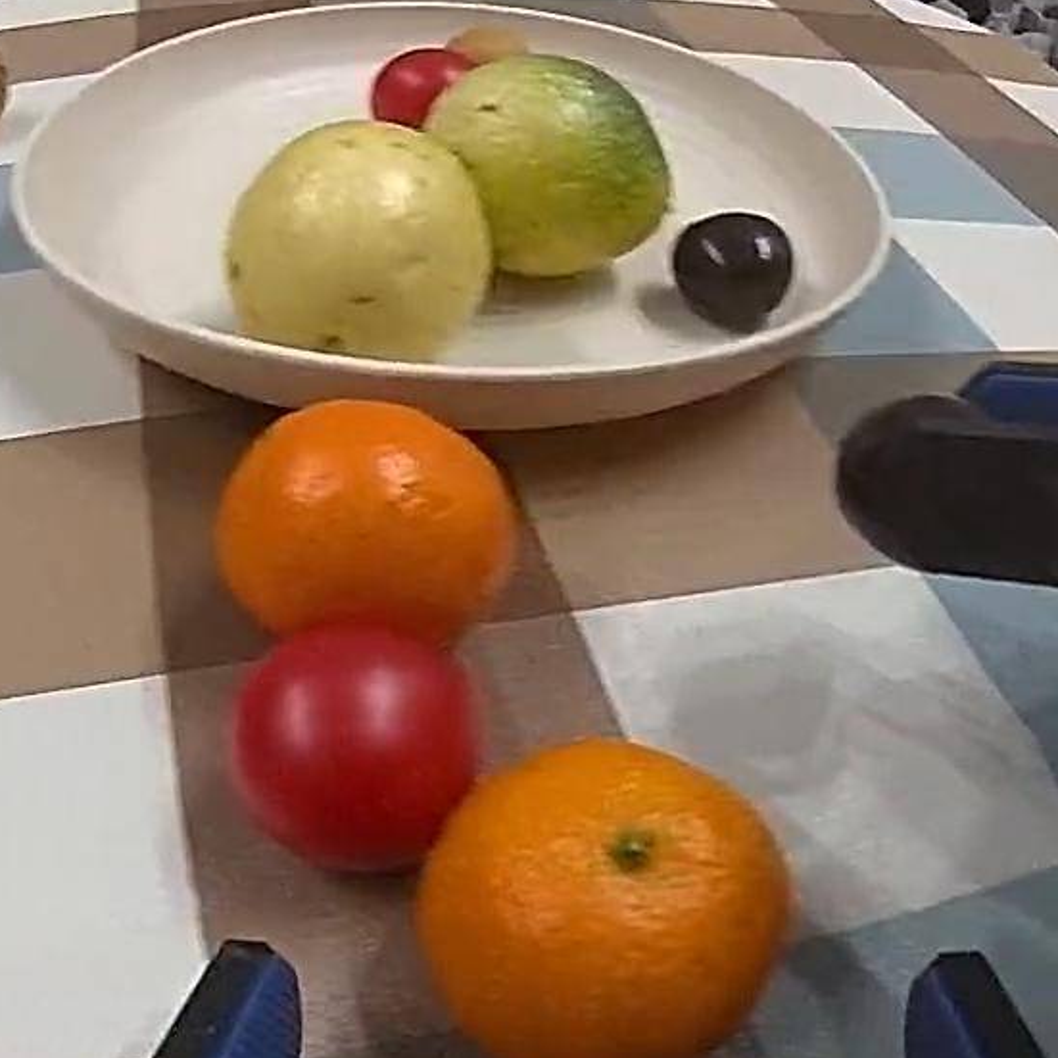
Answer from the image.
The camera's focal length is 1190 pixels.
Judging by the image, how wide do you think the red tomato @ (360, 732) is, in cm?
3.0 centimetres
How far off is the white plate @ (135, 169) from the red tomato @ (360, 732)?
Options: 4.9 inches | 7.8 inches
7.8 inches
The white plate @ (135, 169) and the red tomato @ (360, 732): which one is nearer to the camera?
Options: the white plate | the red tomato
the red tomato
